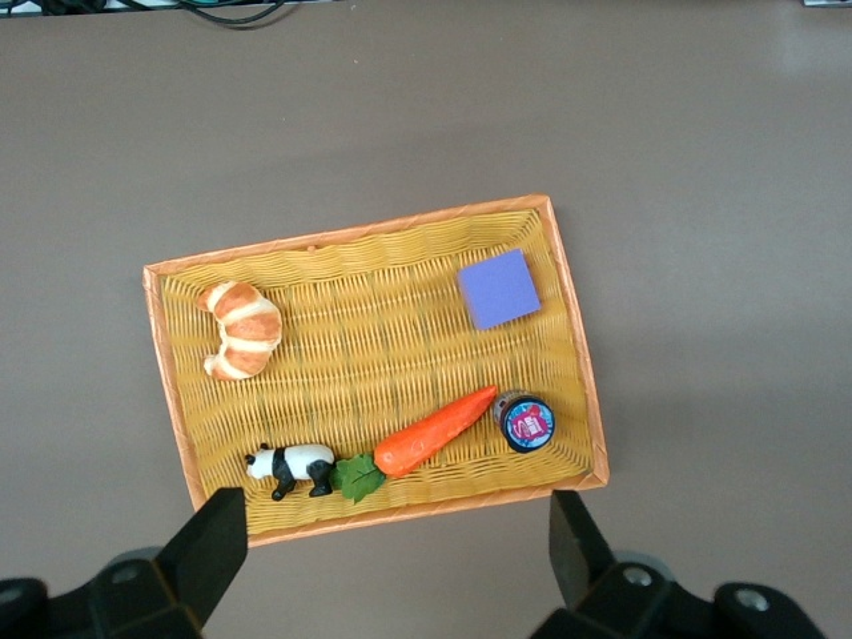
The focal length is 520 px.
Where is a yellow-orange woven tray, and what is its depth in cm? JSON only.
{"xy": [382, 346], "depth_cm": 54.4}
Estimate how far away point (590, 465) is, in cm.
49.1
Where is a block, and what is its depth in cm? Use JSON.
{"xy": [498, 289], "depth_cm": 48.2}
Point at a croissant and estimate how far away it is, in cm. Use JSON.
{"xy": [246, 316], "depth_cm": 49.7}
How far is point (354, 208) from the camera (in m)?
0.548
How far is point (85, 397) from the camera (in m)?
0.547
